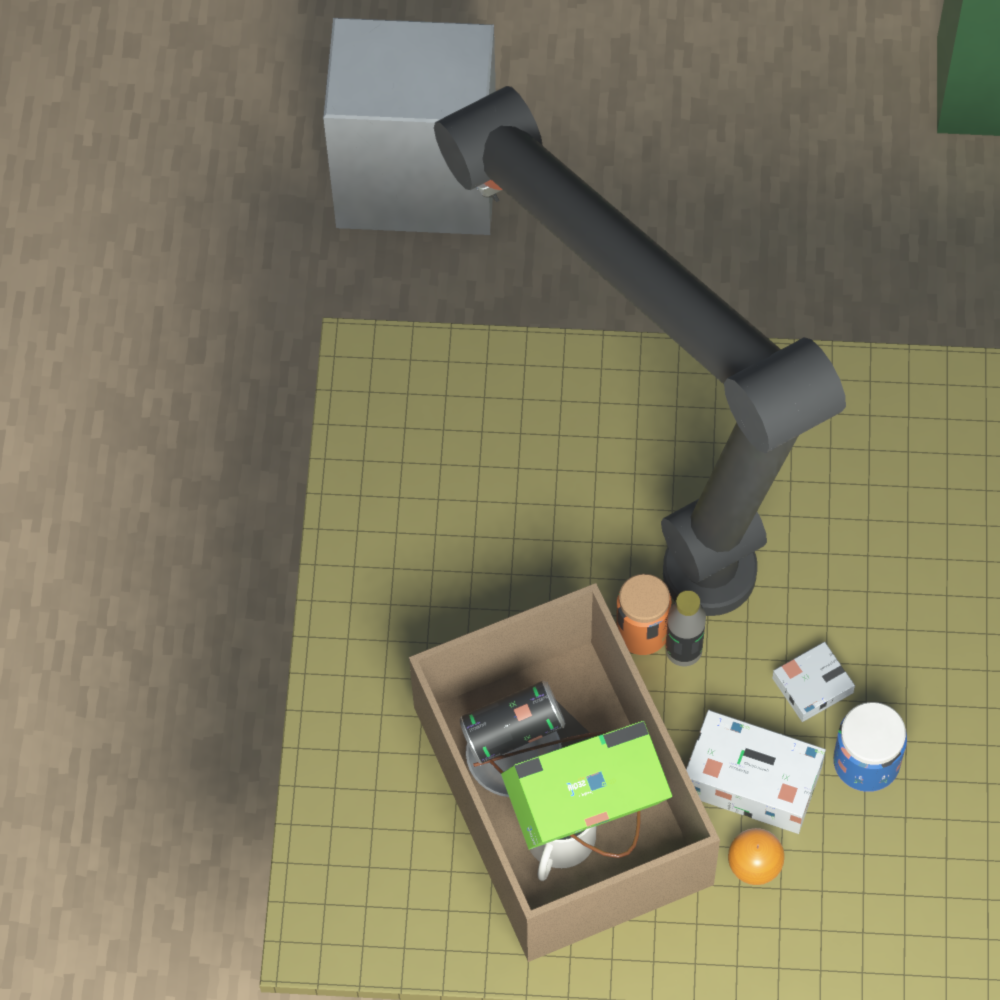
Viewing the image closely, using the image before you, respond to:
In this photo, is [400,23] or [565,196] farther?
[400,23]

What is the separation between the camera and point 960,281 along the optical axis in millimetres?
5502

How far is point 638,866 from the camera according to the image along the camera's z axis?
4089mm

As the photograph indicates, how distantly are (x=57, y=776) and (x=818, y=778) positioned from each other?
138.0 cm

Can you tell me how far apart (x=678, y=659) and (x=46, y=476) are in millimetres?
1415

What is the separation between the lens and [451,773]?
13.922 feet

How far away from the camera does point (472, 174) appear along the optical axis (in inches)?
162.28

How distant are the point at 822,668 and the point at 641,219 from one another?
1.405 meters

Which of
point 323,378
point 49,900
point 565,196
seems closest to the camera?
point 565,196

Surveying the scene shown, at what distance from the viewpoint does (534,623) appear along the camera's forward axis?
4.264 meters

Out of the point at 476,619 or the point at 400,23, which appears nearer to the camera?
the point at 476,619

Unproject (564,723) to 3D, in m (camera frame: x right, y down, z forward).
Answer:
(0.082, 0.284, 4.208)

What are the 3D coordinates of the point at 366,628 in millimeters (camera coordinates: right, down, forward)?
(-178, 171, 4418)

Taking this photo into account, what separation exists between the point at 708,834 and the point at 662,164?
1789 millimetres

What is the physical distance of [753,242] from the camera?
5.540 metres

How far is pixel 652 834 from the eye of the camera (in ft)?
14.054

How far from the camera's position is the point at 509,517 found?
4486 millimetres
